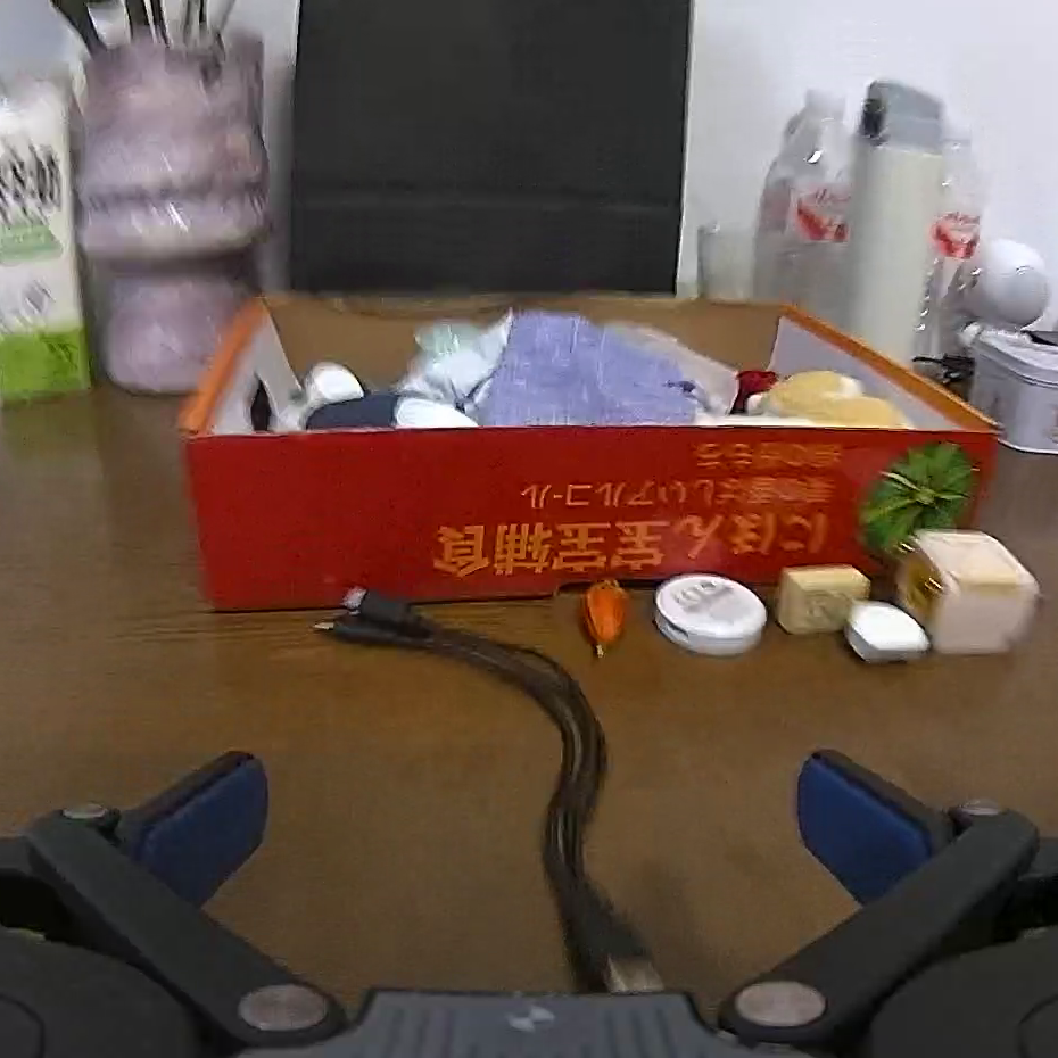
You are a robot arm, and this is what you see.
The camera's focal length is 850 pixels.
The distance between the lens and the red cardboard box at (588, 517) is 30.1 centimeters.
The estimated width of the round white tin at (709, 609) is 4.1 centimeters.
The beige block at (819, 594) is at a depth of 29.9 centimeters.
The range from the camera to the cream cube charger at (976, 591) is 28.5 centimeters.
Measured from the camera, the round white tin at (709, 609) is 30.2 centimeters away.
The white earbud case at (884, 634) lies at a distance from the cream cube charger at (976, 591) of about 4.1 centimeters.
